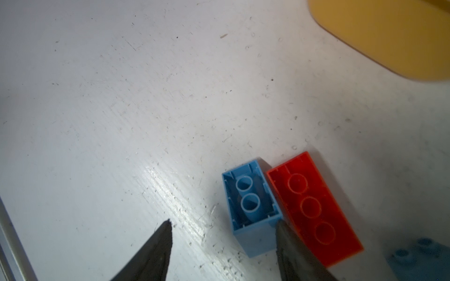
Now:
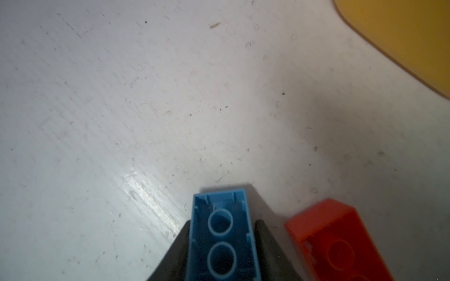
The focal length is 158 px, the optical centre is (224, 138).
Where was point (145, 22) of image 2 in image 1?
[177, 37]
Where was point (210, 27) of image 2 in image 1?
[220, 37]
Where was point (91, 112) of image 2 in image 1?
[141, 98]
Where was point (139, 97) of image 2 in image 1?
[172, 86]
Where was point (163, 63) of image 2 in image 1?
[188, 63]
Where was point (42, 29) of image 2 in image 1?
[112, 47]
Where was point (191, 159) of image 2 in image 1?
[206, 127]
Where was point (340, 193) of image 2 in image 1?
[314, 149]
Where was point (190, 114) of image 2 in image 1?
[206, 97]
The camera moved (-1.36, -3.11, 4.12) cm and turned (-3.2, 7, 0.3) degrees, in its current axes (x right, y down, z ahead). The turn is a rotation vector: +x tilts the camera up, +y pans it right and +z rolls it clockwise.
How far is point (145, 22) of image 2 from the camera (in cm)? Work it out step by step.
Same point in image 1: (177, 37)
Lens distortion: small, but non-square pixels can throw off triangulation
Depth ≈ 11.6 cm
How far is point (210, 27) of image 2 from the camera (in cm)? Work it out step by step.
Same point in image 1: (220, 37)
Lens distortion: small, but non-square pixels can throw off triangulation
Depth ≈ 11.4 cm
